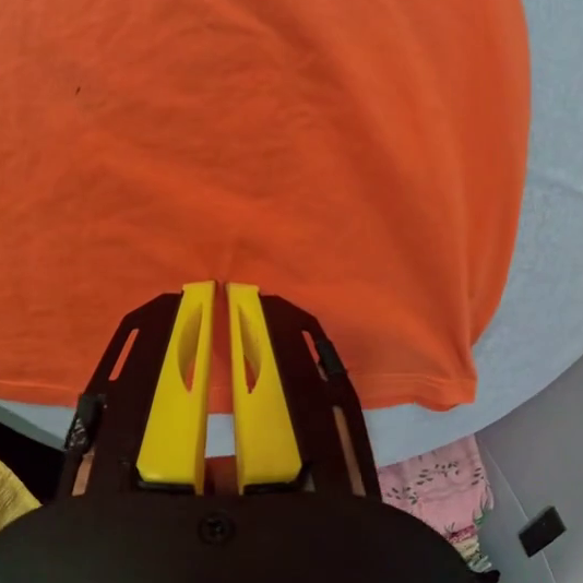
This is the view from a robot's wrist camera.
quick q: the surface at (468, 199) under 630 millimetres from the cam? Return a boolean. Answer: true
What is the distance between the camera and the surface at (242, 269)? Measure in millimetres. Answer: roughly 257 millimetres
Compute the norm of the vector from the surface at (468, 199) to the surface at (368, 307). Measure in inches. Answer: roughly 5.7 inches
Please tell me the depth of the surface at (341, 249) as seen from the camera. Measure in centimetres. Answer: roughly 26.5 centimetres
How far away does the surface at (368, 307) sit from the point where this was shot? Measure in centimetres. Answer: roughly 29.1 centimetres
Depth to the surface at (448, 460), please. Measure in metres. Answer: roughly 1.123 metres
